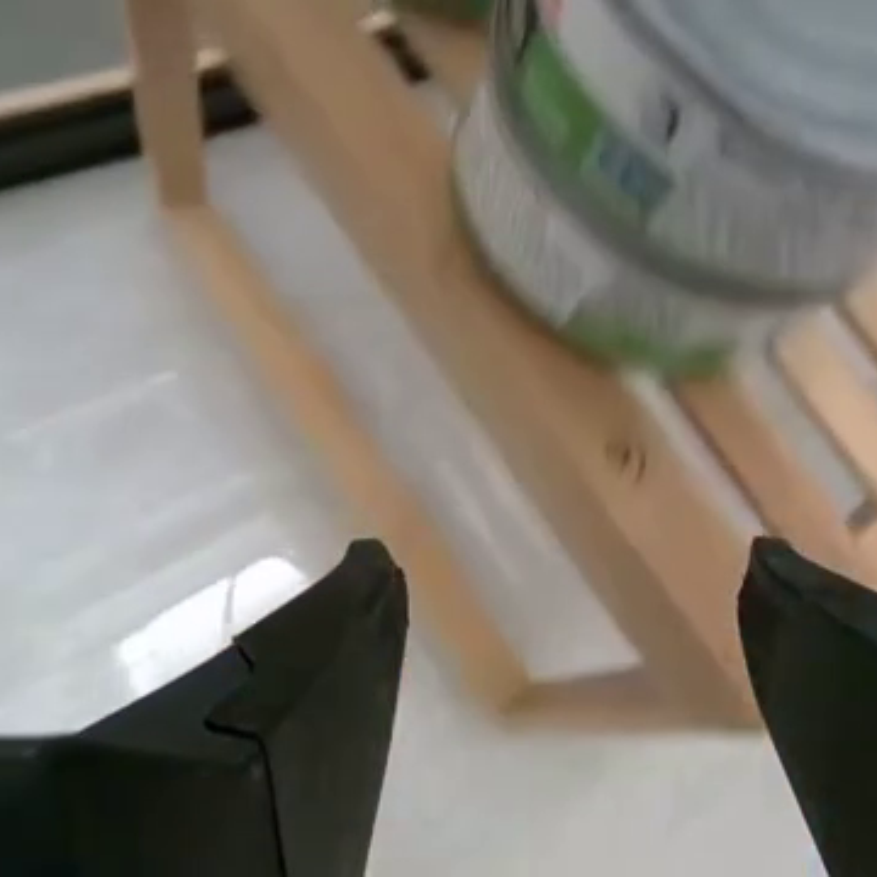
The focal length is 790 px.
From the wrist camera, does the green-label tuna can at (751, 132) show up left or right of the gripper?
A: right
B: left
Answer: A
How far is the green-label tuna can at (751, 132) in front of your fingers, counting only the direction they point, in inches?
Answer: 0.6 in
